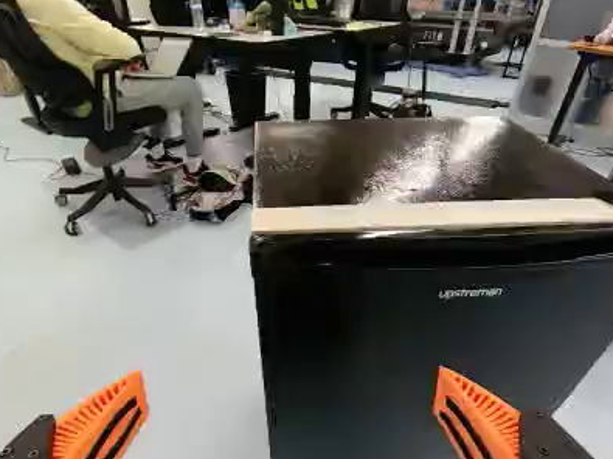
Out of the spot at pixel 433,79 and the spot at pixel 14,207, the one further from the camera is the spot at pixel 433,79.
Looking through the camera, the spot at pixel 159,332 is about 1.32 meters away.
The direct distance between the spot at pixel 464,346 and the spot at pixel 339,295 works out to 0.19 meters.
